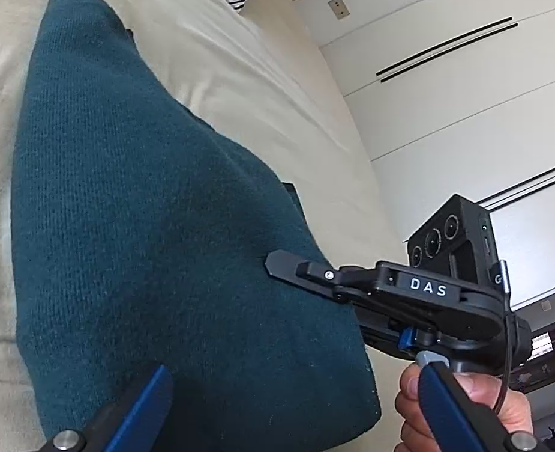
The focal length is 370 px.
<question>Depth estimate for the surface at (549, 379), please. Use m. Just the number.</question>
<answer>2.87</answer>
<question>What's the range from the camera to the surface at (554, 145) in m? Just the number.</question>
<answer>1.43</answer>
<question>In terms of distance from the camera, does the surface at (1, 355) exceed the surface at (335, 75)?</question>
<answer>no</answer>
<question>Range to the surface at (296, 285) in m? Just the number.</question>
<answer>0.22</answer>
